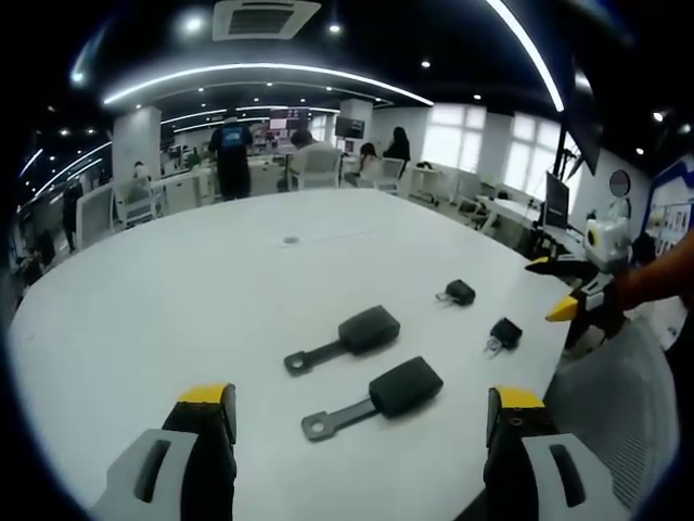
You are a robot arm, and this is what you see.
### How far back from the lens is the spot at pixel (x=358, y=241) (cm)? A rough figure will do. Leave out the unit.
59

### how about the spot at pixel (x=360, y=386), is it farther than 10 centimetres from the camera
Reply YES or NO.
YES

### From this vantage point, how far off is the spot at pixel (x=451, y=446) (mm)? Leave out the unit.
184

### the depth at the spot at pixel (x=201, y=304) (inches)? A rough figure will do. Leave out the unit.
13

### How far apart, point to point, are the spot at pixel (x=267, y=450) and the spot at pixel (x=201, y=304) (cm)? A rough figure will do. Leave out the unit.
27

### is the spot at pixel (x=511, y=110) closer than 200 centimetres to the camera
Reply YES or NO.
NO

